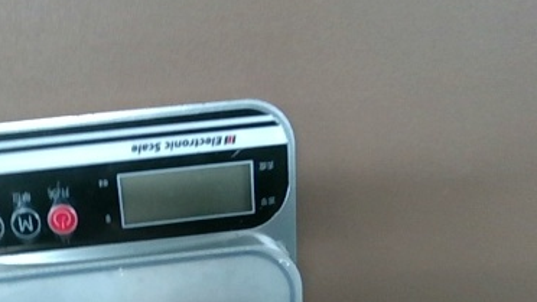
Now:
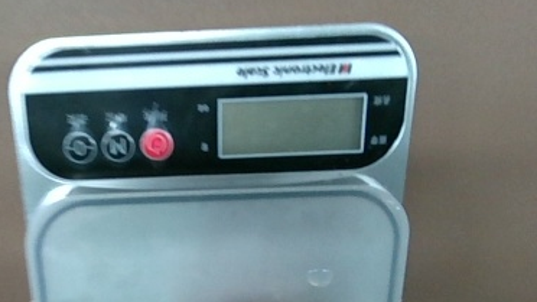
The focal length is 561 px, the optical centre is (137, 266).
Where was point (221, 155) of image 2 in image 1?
[124, 224]
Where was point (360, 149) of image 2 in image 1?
[252, 210]
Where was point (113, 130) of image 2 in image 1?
[20, 209]
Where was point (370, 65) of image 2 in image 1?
[252, 135]
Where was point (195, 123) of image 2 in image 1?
[97, 197]
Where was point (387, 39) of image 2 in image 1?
[264, 112]
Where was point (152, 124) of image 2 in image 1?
[56, 201]
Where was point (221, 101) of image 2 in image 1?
[120, 176]
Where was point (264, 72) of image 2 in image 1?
[157, 148]
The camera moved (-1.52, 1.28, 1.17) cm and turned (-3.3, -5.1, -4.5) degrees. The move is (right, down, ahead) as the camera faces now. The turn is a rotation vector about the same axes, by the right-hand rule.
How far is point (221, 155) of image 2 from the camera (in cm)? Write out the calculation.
In image 1: (124, 224)
Lens distortion: small
Corrected for the turn = (124, 224) rotated by (3.3, 5.1, 4.5) degrees = (179, 192)
Parallax in x = 179 - 221 = -42 px
Pixels from centre = 179 - 137 = 42 px
Depth = (focal length × move right - pixels from centre × move ahead) / parallax = (561 × (-1.52) - 42 × 1.17) / (-42) = (-852.72 - 49.14) / (-42) = -901.86 / (-42) = 21.5 cm
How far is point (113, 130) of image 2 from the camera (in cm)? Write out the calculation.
In image 1: (20, 209)
Lens distortion: small
Corrected for the turn = (20, 209) rotated by (3.3, 5.1, 4.5) degrees = (77, 170)
Parallax in y = 170 - 130 = 40 px
Pixels from centre = 170 - 266 = -96 px
Depth = (focal length × move down - pixels from centre × move ahead) / parallax = (561 × 1.28 - (-96) × 1.17) / 40 = (718.08 - (-112.32)) / 40 = 830.4 / 40 = 20.8 cm
